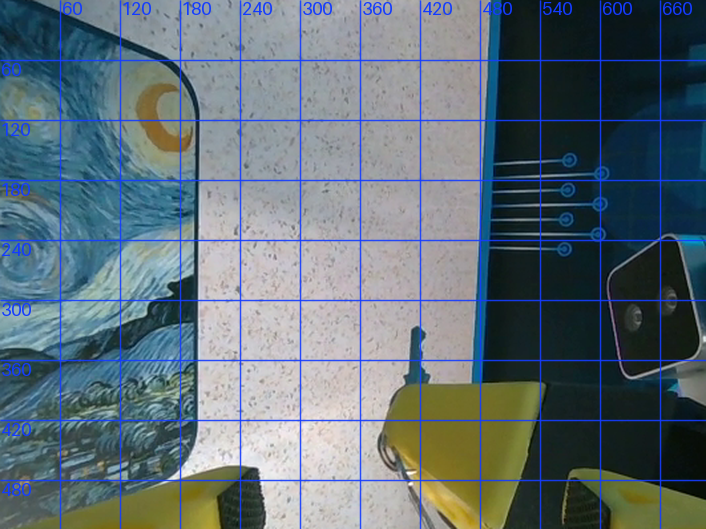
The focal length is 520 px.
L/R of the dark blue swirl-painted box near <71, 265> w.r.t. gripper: left
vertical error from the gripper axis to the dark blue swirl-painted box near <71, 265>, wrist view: up 2 centimetres
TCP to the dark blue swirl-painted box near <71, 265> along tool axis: 5 centimetres
